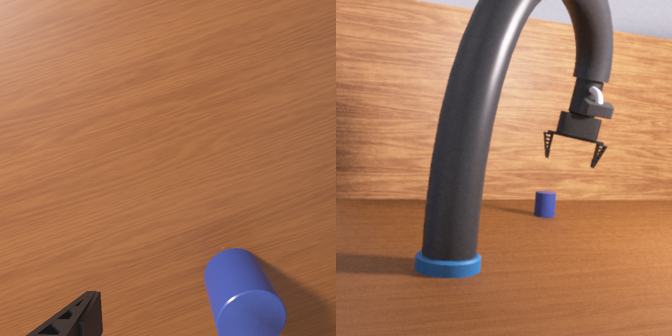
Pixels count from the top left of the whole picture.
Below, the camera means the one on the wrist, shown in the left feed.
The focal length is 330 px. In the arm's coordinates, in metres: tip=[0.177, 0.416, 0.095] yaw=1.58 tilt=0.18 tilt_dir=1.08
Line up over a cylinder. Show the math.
Cylinder: at (242, 297)
Spot straight below the gripper: (190, 192)
Gap right in the image: about 0.026 m
Gap up in the image: about -0.051 m
Image right, in the arm's axes = (cos(yaw), sin(yaw)) = (cos(1.58), sin(1.58)) = (-0.009, 1.000)
Image up, in the arm's axes = (-sin(yaw), cos(yaw)) = (-1.000, -0.009)
Move = gap right * image right + gap up * image up = 0.026 * (-0.009, 1.000) + (-0.051) * (-1.000, -0.009) = (0.051, 0.026) m
Goal = tip + move = (0.177, 0.416) + (0.051, 0.026) = (0.228, 0.442) m
Distance to move = sqrt(0.051^2 + 0.026^2) = 0.057 m
Lined up before moving (within 0.02 m)? 0.057 >= 0.02, so no
